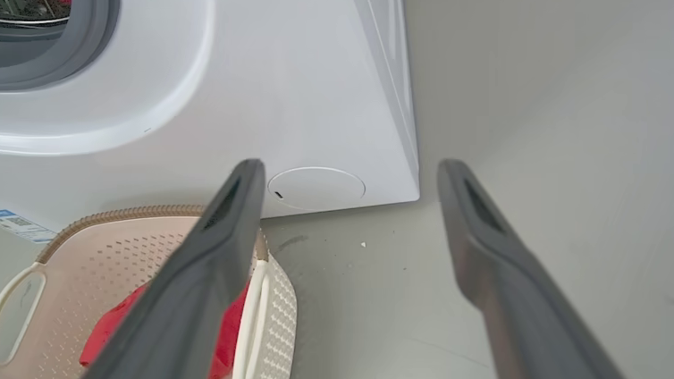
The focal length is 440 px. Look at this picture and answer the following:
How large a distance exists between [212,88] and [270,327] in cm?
23.8

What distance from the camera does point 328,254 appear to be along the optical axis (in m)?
0.592

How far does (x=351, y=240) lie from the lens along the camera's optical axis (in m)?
0.591

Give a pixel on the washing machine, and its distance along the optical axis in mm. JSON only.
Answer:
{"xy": [238, 9], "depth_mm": 299}

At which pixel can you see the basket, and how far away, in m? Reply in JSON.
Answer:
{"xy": [87, 281], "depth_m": 0.574}

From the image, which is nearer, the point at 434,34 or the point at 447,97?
the point at 447,97

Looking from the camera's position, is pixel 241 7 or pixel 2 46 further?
pixel 2 46

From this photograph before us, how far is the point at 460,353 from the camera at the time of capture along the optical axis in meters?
0.487

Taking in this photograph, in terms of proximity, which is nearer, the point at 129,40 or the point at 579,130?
the point at 129,40

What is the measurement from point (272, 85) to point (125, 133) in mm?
181

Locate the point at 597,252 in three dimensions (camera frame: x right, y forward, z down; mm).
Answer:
(293, 492, 71)

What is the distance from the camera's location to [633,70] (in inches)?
22.96

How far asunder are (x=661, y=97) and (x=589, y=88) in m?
0.088

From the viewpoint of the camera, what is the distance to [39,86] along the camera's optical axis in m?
0.401

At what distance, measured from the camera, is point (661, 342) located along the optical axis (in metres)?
0.435

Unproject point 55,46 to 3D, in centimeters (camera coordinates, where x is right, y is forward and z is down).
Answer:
(-23.9, 36.0, -12.1)

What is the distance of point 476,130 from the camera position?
2.023 ft

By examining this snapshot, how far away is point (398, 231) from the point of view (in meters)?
0.577

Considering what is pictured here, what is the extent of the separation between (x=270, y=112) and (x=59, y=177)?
294mm
